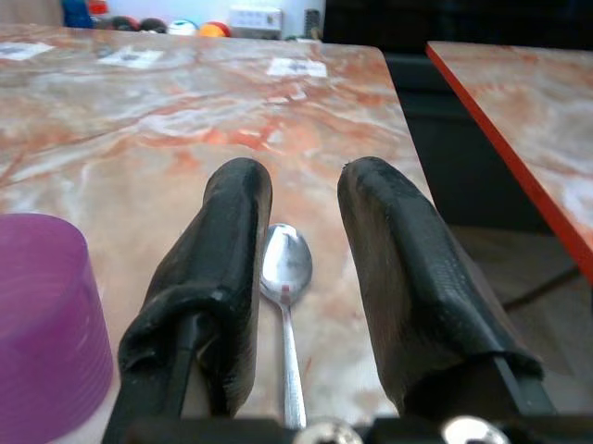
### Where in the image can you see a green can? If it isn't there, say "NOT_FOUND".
NOT_FOUND

